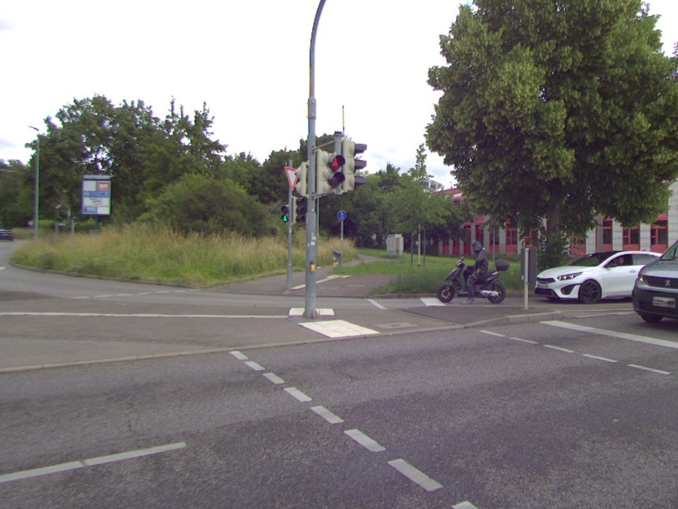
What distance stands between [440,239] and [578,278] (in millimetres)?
39182

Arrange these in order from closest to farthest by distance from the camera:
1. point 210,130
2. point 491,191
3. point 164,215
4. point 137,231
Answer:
point 491,191, point 137,231, point 164,215, point 210,130

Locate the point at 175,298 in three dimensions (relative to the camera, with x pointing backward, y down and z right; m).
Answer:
(-13.96, 1.04, -4.00)

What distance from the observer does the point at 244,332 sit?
344 inches

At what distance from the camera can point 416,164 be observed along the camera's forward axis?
91.6 ft

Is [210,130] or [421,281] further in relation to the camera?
[210,130]

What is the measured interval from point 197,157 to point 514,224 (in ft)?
71.5

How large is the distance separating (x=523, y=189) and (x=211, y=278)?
12.0 meters

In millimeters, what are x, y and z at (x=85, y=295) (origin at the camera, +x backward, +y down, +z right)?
(-14628, 986, -6395)

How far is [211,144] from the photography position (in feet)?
120

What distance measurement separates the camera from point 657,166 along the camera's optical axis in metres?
15.6

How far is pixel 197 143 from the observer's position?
35.6m

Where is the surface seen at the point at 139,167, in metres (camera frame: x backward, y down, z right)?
(-41.64, -6.20, -14.53)

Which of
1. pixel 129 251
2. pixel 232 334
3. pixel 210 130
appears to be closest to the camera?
pixel 232 334

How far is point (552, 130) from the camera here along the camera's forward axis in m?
15.7

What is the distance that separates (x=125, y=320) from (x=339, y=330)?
3844mm

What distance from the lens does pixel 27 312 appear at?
10659 millimetres

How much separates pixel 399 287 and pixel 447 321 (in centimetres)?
752

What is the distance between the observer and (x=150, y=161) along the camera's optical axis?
3560 cm

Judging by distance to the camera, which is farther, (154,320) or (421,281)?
(421,281)

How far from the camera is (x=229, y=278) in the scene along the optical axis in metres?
20.9

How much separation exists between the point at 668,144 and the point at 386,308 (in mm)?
10198

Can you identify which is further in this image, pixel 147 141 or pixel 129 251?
pixel 147 141
